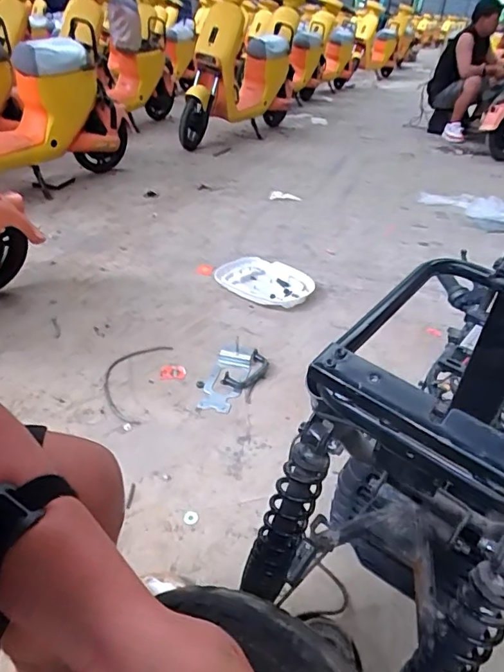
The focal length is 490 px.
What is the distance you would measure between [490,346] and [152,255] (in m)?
1.59

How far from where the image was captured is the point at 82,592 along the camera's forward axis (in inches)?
11.50

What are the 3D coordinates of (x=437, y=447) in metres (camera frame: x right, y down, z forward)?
(0.137, 0.082, 0.359)

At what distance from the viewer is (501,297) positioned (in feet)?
1.76

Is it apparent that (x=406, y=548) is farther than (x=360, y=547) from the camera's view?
No

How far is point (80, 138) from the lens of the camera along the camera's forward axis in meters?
2.37

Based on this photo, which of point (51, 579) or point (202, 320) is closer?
point (51, 579)

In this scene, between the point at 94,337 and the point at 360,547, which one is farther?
the point at 94,337

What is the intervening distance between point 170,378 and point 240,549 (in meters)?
0.54

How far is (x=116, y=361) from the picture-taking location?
1369 millimetres

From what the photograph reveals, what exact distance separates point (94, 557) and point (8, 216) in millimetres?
1336

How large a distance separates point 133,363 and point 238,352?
0.980 feet

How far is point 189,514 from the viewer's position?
3.210ft

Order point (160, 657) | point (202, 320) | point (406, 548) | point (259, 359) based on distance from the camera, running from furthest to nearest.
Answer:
point (202, 320)
point (259, 359)
point (406, 548)
point (160, 657)

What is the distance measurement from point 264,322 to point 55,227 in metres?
1.05

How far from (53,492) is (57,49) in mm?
2400

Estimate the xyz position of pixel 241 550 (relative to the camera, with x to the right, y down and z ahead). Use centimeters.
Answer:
(-2.0, 41.3, 93.1)

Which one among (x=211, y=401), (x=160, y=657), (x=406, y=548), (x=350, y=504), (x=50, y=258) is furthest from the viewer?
(x=50, y=258)

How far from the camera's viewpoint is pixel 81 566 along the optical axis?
0.994 feet

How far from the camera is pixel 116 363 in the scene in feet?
4.43

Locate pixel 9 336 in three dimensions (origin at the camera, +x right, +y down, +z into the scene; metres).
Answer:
(-0.713, 0.001, 1.429)

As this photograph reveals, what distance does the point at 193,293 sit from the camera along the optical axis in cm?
170.6

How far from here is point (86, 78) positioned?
85.80 inches
